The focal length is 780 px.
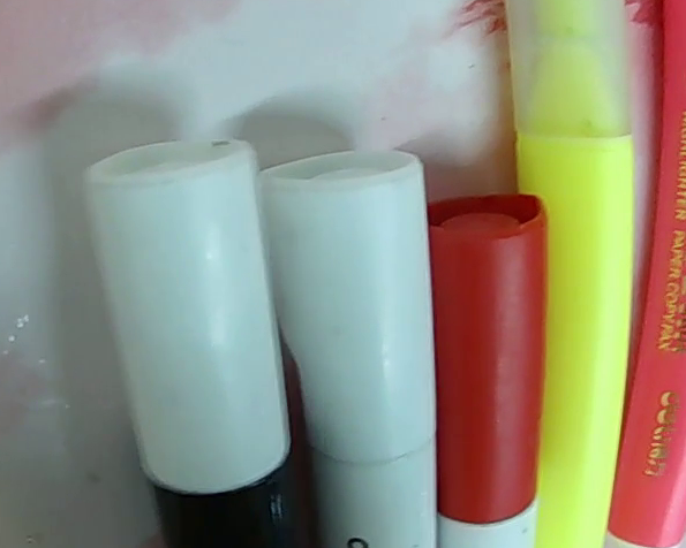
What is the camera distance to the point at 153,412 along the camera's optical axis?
0.237 ft

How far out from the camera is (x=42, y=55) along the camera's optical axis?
6.9 centimetres

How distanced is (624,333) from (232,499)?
56 millimetres

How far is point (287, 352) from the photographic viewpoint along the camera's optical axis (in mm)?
84

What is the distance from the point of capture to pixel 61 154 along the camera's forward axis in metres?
0.07

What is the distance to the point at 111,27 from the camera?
0.07 metres

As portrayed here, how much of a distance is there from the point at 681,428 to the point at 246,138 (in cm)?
8.3

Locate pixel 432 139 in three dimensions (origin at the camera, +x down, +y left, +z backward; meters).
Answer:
(-0.016, -0.011, -0.092)

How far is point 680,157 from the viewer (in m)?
0.11

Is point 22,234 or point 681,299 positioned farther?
point 681,299

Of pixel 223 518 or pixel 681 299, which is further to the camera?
pixel 681 299

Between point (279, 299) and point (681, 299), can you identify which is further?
point (681, 299)

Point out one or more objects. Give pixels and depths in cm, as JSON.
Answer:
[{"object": "white cap", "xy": [190, 306], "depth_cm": 6.8}, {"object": "white pen", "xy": [355, 340], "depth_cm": 7.8}, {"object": "yellow highlighter", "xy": [564, 180], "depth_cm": 9.0}, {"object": "red-capped pen", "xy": [487, 359], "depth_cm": 8.8}]

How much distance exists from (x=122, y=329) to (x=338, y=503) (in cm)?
3.2

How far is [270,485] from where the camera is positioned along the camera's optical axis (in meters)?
0.08

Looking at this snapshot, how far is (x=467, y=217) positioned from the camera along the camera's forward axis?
0.293 ft

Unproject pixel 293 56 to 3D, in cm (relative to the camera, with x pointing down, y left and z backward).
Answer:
(-2.3, 0.5, -8.1)

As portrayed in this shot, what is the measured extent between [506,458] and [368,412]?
2.2 centimetres
